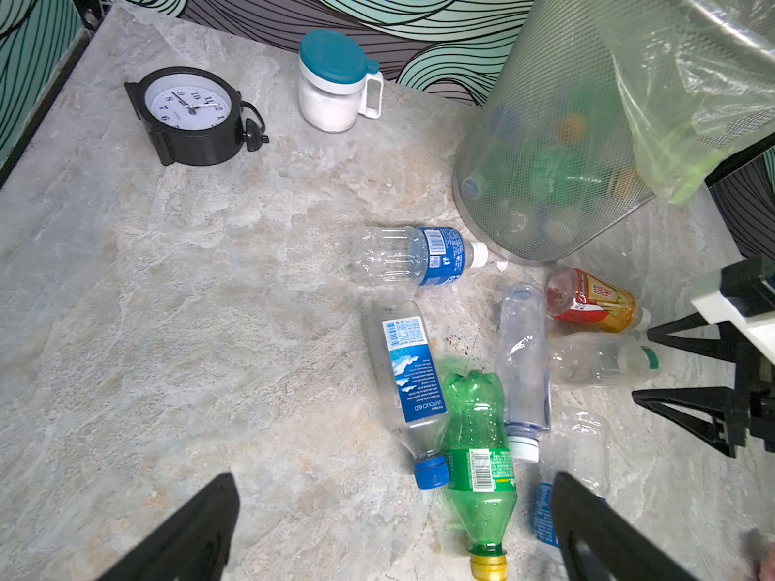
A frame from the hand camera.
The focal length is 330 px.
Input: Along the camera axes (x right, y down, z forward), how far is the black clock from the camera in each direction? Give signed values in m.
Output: (-0.232, -0.204, 0.370)
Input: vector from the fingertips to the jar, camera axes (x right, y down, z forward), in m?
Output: (-0.068, -0.308, 0.302)
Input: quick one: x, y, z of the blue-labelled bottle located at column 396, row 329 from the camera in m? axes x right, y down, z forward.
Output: (0.002, 0.029, 0.316)
